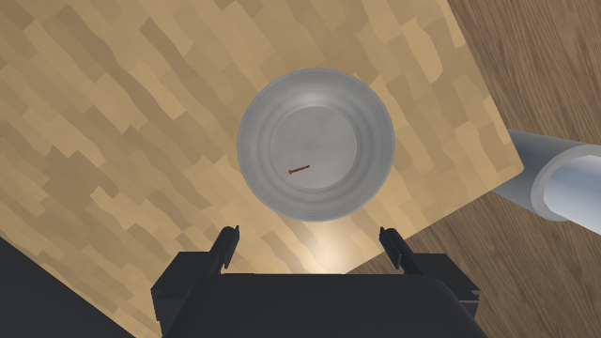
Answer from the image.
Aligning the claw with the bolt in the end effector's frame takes 0.01 metres to the left and 0.01 metres up.
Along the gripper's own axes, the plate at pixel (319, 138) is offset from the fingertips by 0.02 metres to the right, 0.04 metres up and 0.12 metres forward.
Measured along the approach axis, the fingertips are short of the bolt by 0.11 metres.
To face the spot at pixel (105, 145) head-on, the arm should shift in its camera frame up.
